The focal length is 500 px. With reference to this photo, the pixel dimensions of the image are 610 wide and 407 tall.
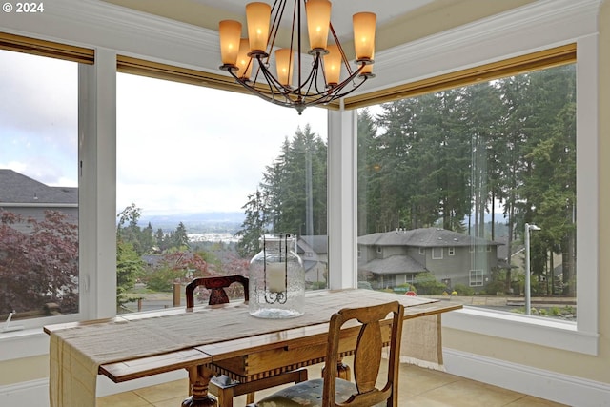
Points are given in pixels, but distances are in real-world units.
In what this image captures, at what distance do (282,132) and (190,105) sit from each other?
34.9 inches

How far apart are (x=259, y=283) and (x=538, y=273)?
1980 millimetres

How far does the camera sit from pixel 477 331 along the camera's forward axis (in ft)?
11.2

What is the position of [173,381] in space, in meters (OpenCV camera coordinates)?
(-0.91, 1.24, 3.46)

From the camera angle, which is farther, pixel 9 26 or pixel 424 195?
pixel 424 195

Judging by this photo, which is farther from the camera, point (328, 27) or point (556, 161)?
point (556, 161)

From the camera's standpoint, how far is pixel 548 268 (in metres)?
3.20

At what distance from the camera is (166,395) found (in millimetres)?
3201

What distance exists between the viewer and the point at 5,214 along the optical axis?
9.52 feet

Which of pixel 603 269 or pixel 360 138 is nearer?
pixel 603 269

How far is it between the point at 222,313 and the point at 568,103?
8.03ft

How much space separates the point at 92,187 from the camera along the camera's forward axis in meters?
3.11

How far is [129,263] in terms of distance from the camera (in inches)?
133

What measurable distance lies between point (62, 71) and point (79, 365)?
210cm

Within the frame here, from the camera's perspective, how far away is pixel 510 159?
3.42 meters

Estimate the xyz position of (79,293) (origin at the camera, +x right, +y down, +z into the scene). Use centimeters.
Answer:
(-141, 56, 313)

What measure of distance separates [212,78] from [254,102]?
524mm

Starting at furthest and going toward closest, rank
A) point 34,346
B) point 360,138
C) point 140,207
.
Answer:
point 360,138, point 140,207, point 34,346

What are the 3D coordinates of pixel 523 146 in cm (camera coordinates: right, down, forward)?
(147, -38, 335)

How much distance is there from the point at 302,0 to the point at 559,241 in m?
2.27

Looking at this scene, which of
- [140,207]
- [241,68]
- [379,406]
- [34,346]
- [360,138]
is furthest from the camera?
[360,138]

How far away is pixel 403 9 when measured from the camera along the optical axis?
143 inches

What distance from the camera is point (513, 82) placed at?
3391 mm
